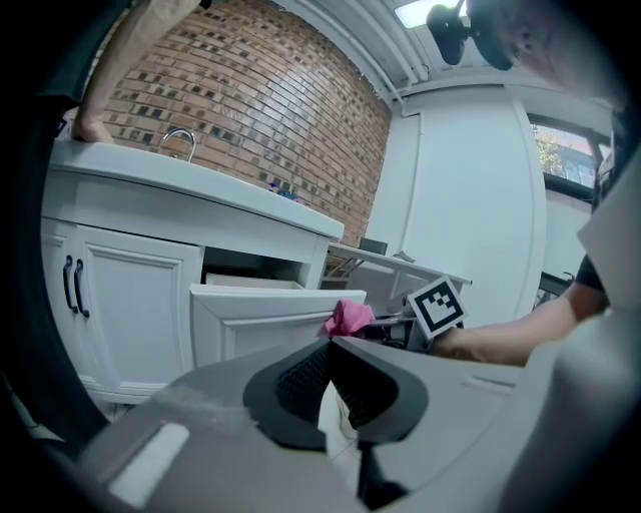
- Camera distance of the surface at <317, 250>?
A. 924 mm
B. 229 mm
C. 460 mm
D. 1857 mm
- C
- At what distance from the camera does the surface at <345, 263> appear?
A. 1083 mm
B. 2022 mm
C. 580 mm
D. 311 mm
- A
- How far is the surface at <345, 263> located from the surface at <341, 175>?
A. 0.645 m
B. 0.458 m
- A
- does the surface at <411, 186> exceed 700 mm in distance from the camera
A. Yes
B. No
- A
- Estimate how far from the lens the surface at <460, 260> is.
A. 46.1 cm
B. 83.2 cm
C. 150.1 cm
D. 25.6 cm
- B
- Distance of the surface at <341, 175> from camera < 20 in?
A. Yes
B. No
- B
